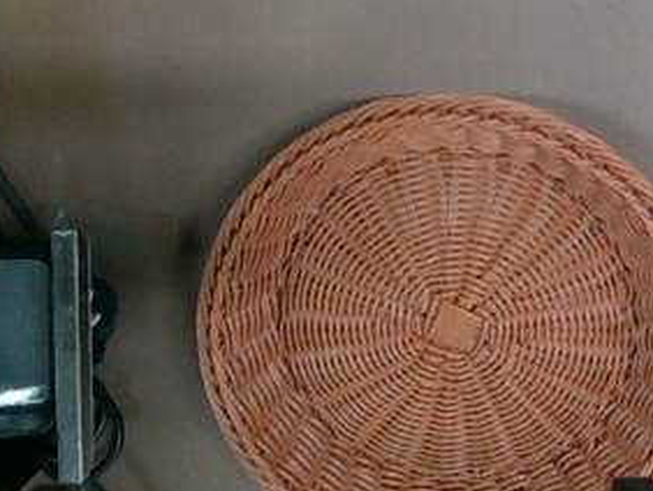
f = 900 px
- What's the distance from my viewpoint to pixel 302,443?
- 57.6cm.
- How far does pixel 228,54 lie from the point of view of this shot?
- 54.0cm.
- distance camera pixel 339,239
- 54.5cm.
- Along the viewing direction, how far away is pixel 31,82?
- 57.1cm.
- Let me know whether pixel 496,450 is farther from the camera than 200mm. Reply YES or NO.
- YES.
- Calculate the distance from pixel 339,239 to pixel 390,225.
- 3.2cm.
